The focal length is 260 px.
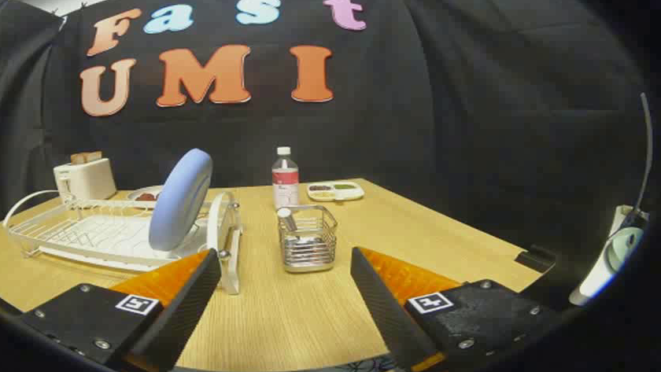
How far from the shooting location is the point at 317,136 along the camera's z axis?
89.6cm

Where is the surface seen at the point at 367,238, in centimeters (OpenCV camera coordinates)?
(7.0, 11.1, 46.7)

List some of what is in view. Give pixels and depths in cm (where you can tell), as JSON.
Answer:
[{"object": "pale blue plate", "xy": [180, 198], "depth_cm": 27.1}, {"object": "small dish", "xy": [145, 195], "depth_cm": 62.9}, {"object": "clear bottle", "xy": [284, 178]}, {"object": "white toaster", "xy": [84, 178], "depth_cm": 47.6}, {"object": "white divided tray", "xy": [335, 190], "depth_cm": 73.8}, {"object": "white wire dish rack", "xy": [83, 234]}]

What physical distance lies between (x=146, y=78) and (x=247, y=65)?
1.260 feet

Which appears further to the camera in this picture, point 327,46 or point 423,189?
point 423,189

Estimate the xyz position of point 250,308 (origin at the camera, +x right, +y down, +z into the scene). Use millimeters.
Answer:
(-87, 173, 269)

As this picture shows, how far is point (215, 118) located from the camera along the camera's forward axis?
30.80 inches

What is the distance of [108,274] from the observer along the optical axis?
267 millimetres

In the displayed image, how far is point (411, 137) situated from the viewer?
3.258 ft

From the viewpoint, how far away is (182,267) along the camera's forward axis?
115 millimetres

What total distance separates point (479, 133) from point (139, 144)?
4.077 feet

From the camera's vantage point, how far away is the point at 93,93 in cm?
61.1

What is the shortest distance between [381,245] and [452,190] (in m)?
0.709

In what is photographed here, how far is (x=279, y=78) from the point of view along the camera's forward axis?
808 millimetres

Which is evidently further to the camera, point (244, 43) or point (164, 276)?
point (244, 43)

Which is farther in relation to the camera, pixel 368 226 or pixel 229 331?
pixel 368 226

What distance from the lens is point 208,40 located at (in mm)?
702

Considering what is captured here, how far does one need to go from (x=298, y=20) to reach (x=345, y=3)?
0.236 m
